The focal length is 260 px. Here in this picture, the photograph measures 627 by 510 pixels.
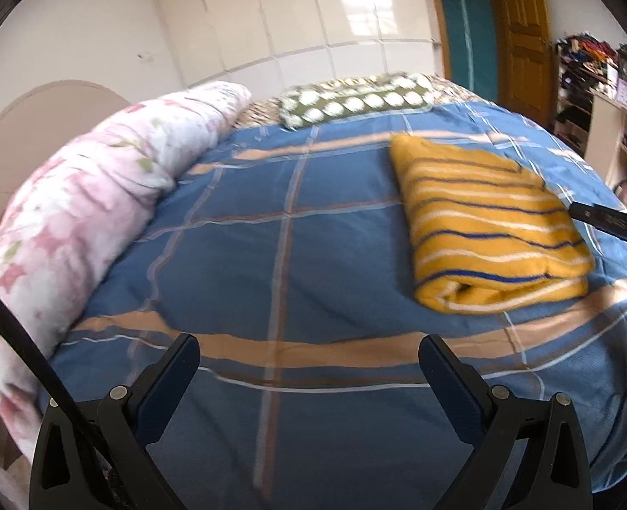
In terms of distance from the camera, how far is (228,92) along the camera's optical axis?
2.805ft

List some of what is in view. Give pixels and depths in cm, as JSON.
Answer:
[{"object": "blue plaid bedspread", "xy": [295, 256], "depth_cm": 29.3}, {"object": "folded yellow sweater", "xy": [487, 226], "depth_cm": 19.5}, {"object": "rolled pink floral duvet", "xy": [93, 197], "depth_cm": 29.9}, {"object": "green patterned bolster", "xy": [354, 100], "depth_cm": 55.7}]

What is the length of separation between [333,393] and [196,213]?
373 millimetres

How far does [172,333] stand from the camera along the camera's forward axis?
234 mm

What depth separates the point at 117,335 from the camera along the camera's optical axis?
24.9 centimetres

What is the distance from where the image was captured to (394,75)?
0.574 m

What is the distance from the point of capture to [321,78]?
69.20 inches

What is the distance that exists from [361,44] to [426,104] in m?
1.591

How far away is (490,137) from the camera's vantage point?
0.408m

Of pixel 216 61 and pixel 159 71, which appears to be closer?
pixel 159 71

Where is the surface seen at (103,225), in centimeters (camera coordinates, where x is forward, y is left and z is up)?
(31.8, 34.1, 5.0)

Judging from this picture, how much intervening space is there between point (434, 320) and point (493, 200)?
0.141 metres

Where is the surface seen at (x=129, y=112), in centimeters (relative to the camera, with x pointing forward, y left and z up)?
(43.6, 44.1, 34.7)

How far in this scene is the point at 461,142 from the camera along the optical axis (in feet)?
1.335

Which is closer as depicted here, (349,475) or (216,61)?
(349,475)

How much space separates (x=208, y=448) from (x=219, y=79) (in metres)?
2.408

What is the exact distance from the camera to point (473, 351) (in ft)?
0.543

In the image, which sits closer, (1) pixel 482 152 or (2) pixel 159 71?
(1) pixel 482 152
